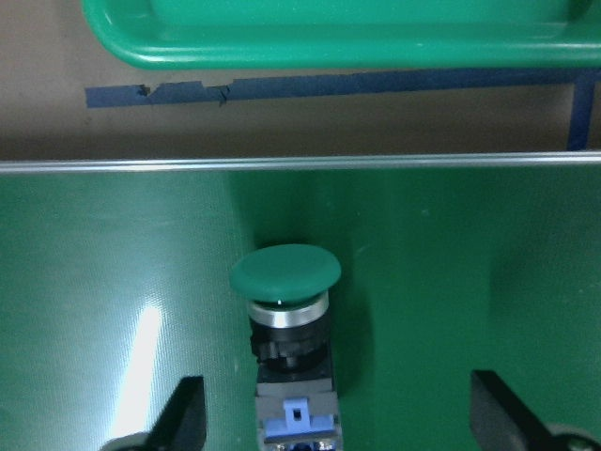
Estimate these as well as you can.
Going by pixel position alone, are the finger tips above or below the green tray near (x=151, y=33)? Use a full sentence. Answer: The finger tips appear below the green tray near (x=151, y=33) in the picture.
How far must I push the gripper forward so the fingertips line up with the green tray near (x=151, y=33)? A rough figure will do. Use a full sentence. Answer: In the pointing direction, the distance still to close between the jaws and the green tray near (x=151, y=33) is 2 inches.
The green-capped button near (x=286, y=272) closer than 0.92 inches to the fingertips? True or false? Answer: false
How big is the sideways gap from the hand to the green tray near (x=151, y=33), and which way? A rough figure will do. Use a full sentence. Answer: The sideways correction needed to align the end effector with the green tray near (x=151, y=33) is 3 inches to the left.
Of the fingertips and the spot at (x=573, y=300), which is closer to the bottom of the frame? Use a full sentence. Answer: The fingertips are nearer the bottom of the frame than the spot at (x=573, y=300).
